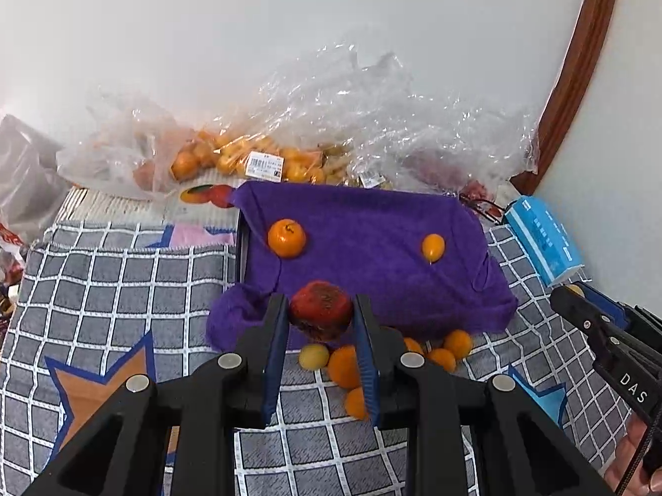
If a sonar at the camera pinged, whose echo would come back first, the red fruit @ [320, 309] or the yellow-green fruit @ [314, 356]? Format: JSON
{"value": "the red fruit"}
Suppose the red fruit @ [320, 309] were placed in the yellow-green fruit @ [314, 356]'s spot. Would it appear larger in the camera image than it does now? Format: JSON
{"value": "no"}
